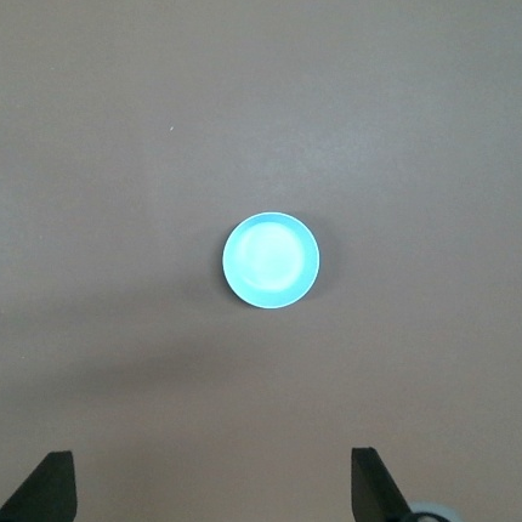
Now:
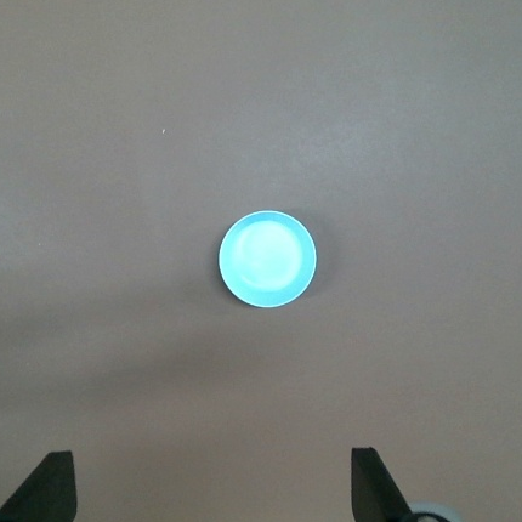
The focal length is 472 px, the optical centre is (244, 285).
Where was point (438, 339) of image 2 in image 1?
[435, 344]
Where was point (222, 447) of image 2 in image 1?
[218, 446]
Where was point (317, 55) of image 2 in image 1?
[327, 61]
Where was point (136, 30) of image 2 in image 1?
[148, 28]
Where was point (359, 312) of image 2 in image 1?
[359, 316]
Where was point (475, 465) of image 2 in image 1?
[466, 470]
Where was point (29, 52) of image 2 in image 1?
[39, 45]
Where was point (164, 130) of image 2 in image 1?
[172, 128]
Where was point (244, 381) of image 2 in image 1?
[243, 381]
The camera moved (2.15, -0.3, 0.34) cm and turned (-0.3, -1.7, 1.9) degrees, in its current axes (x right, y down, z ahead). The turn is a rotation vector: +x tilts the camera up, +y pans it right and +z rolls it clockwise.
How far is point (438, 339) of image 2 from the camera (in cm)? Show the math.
In image 1: (435, 344)
Lens distortion: small
With the camera's turn undone = (435, 344) rotated by (0.3, 1.7, -1.9) degrees = (453, 336)
Disparity in x = 453 − 438 = 15 px
Pixels from centre = 453 − 244 = 209 px
Depth = (focal length × move right − pixels from centre × move ahead) / disparity = (472 × 2.15 − 209 × 0.34) / 15 = (1014.8 − 71.06) / 15 = 943.74 / 15 = 62.9 cm
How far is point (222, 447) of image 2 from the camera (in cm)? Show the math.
In image 1: (218, 446)
Lens distortion: small
With the camera's turn undone = (218, 446) rotated by (0.3, 1.7, -1.9) degrees = (237, 444)
Disparity in x = 237 − 222 = 15 px
Pixels from centre = 237 − 244 = -7 px
Depth = (focal length × move right − pixels from centre × move ahead) / disparity = (472 × 2.15 − (-7) × 0.34) / 15 = (1014.8 − (-2.38)) / 15 = 1017.18 / 15 = 67.8 cm
